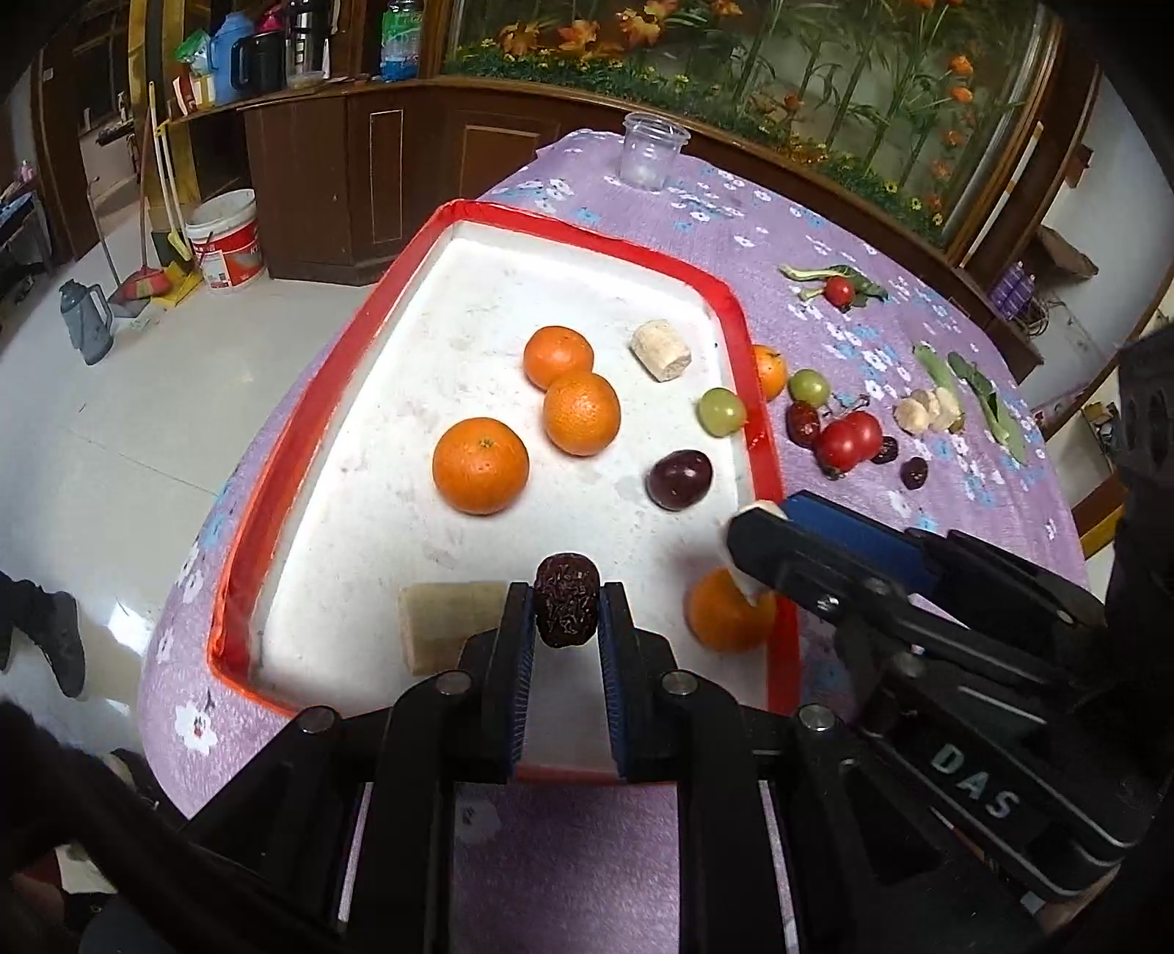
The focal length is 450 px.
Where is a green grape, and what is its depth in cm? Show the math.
Location: (719, 409)
Endpoints: (706, 391), (734, 431)
Span in pixels = √((734 - 706)² + (431 - 391)²) = 49 px
True span ≈ 2.6 cm
Depth = focal length × true span / span in pixels = 450 × 2.6 / 49 = 23.9 cm
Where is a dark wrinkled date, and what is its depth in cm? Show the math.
Location: (569, 577)
Endpoints: (567, 552), (567, 645)
Span in pixels = 645 - 552 = 93 px
True span ≈ 2.6 cm
Depth = focal length × true span / span in pixels = 450 × 2.6 / 93 = 12.6 cm
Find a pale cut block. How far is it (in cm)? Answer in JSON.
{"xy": [658, 346], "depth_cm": 23.1}
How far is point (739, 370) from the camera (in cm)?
25.1
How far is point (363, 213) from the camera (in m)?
1.186
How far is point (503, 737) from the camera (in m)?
0.068
